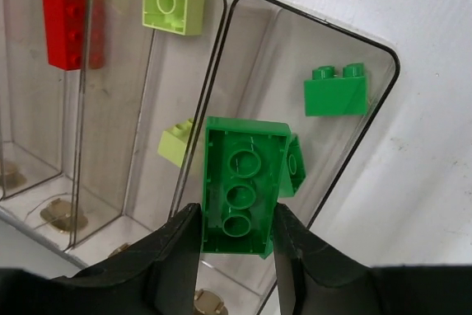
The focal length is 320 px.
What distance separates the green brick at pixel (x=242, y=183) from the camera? 125mm.
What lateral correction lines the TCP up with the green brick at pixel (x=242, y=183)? 3mm right, more or less.
